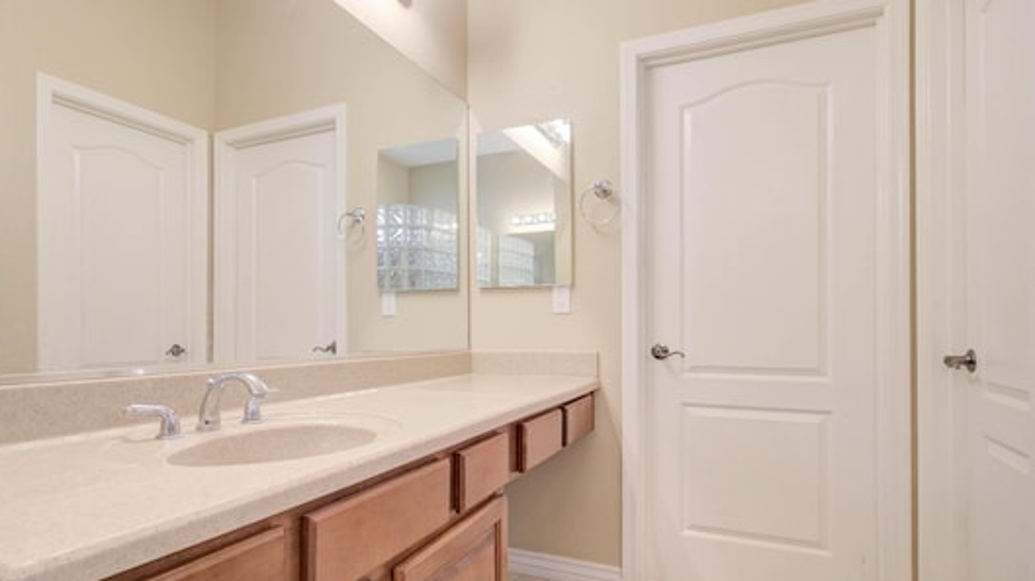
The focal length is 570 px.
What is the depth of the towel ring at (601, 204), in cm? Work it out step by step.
Edges: (599, 179), (599, 229)
Physical size ≈ 18.4 cm
Size in the image = 229 − 179 = 50 px
Depth = focal length × physical size / size in the image = 570 × 18.4 / 50 = 209.8 cm
